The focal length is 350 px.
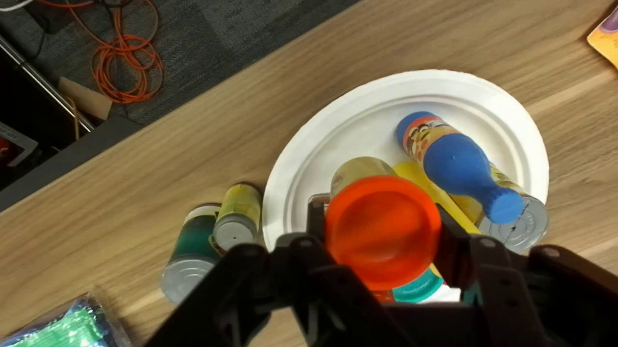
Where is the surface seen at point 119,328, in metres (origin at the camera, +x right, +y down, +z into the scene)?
(-0.166, 0.133, 0.307)

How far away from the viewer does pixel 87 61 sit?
3.966 feet

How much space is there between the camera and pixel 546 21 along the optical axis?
0.763 feet

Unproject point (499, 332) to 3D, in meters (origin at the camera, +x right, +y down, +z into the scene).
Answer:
(0.040, 0.034, 0.075)

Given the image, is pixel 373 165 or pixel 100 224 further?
pixel 100 224

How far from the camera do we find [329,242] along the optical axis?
146mm

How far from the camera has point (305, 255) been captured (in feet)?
0.38

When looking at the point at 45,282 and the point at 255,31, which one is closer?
the point at 45,282

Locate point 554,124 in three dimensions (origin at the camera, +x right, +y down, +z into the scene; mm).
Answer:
(182, -39, 265)

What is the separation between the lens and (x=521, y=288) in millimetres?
93

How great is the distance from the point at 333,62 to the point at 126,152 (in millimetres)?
160

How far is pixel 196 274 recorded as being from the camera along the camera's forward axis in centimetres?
22.4

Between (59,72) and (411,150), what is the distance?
1396mm

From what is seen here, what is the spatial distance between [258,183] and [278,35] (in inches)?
41.80

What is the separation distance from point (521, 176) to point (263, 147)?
19.4 cm

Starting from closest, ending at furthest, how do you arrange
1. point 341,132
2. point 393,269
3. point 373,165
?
point 393,269, point 373,165, point 341,132

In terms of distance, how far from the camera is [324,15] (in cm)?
119.2

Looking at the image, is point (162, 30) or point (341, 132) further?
point (162, 30)

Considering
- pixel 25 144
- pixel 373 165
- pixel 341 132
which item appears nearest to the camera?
pixel 373 165

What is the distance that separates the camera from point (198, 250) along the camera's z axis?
0.740ft

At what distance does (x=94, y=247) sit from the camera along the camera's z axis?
285mm

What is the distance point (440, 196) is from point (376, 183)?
0.10 metres

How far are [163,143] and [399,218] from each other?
0.18 metres
